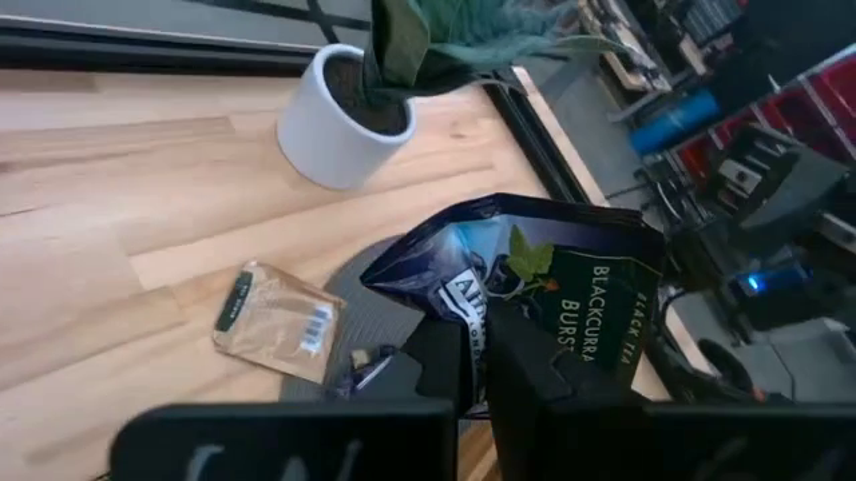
The horizontal direction the tan sachet must move in the image to reach the potted plant is right.
The tan sachet is the target; the vertical direction the potted plant needs to travel in the image is down.
